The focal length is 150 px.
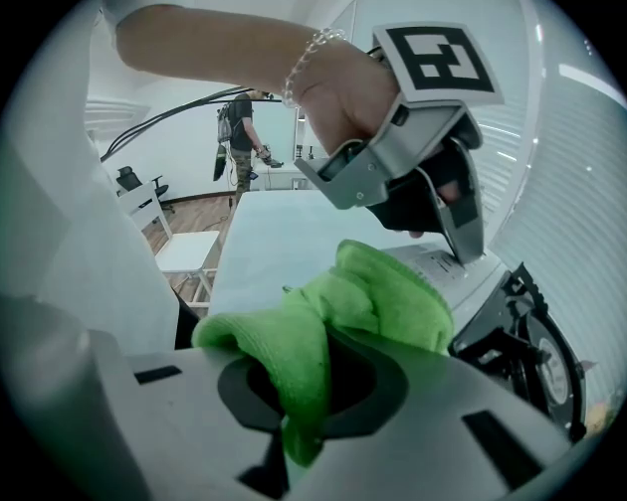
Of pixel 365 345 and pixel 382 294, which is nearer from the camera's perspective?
pixel 365 345

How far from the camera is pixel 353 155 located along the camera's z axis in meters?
0.095

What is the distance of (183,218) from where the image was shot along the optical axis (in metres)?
2.121

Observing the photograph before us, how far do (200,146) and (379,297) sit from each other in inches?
147.04

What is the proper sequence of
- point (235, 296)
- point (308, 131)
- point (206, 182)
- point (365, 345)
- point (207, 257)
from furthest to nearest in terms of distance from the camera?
point (206, 182) → point (308, 131) → point (207, 257) → point (235, 296) → point (365, 345)

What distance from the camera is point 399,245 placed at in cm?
29.4

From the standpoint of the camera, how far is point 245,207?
0.382m

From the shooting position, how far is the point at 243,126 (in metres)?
1.224

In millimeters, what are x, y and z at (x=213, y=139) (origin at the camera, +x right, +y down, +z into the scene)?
(-1920, -2127, 2197)

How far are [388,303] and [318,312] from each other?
4.5 cm

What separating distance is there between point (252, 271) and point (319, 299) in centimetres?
13.9

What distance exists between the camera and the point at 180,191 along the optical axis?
8.531 ft

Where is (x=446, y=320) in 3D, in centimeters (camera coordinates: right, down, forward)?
(7.5, 4.0, 6.4)

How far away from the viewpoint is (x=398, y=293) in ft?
0.269

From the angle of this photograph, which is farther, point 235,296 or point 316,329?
point 235,296

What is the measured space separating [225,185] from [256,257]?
11.089 ft

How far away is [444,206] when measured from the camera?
82mm

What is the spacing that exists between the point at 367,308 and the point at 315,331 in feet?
0.115

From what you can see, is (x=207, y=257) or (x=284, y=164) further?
(x=284, y=164)

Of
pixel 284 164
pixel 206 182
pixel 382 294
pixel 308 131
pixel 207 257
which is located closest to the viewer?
pixel 382 294

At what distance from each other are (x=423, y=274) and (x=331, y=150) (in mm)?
121

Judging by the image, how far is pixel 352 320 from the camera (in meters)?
0.088

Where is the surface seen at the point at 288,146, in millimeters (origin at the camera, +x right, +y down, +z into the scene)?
(-479, -1943, 2474)
